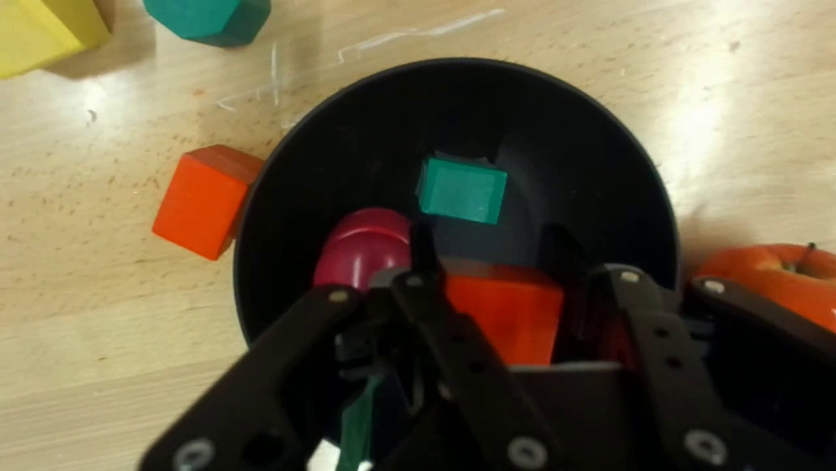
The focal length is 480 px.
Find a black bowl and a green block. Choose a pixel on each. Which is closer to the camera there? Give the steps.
Black bowl: at (471, 108), depth ≈ 20.5 cm
Green block: at (222, 23), depth ≈ 18.1 cm
Depths: 18.1 < 20.5
Closer to the camera: green block
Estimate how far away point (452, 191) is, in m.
0.204
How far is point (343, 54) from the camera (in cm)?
22.2
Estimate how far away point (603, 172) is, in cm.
20.1
